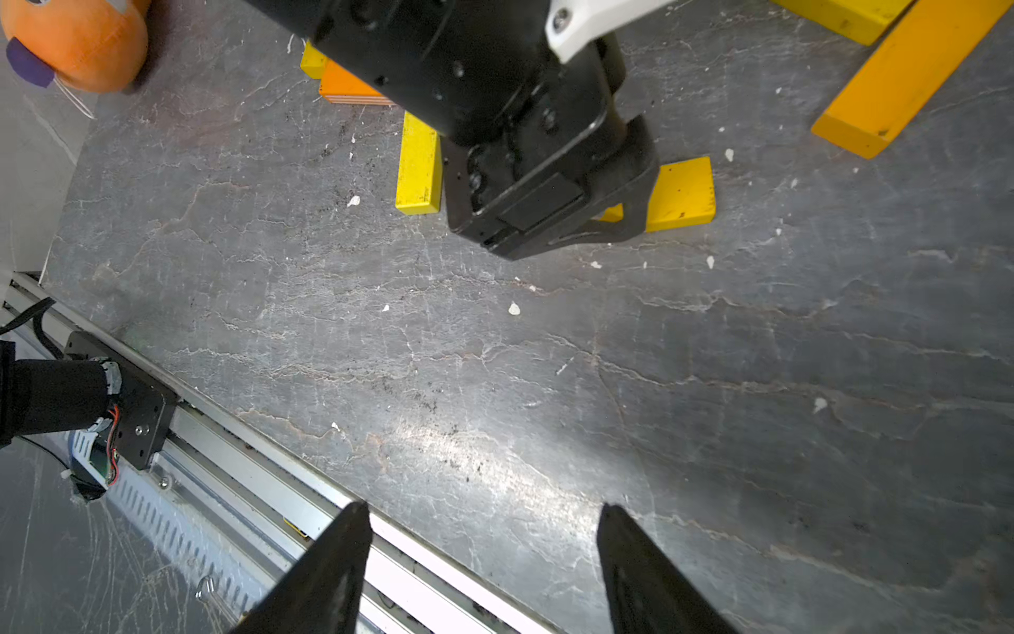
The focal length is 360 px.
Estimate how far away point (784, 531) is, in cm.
16.9
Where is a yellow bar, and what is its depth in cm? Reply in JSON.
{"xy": [681, 205], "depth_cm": 18.8}
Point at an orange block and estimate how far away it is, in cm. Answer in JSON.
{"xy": [343, 89], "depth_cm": 28.8}
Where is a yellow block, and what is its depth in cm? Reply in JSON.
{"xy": [871, 115], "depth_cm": 16.3}
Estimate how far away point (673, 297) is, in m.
0.197
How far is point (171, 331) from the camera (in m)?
0.349
